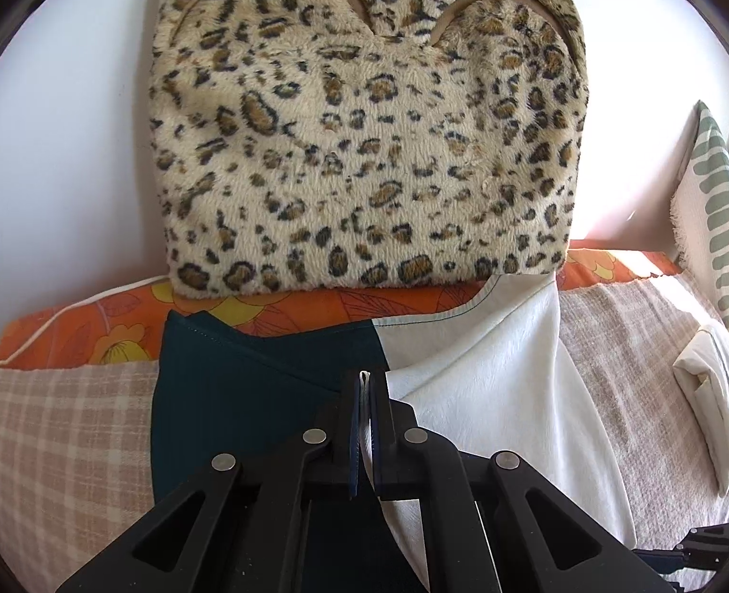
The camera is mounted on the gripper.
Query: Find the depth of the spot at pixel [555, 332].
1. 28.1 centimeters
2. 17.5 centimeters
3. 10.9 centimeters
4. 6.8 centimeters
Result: 2.
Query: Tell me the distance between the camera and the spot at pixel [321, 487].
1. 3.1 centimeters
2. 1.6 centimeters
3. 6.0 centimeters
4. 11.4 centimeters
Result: 3.
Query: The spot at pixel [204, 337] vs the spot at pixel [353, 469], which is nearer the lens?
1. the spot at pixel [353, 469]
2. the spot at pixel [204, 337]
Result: 1.
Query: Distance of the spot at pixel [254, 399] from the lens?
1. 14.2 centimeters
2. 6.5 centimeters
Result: 1.
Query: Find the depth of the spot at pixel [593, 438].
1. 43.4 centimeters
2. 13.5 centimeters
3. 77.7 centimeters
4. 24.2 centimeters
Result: 2.
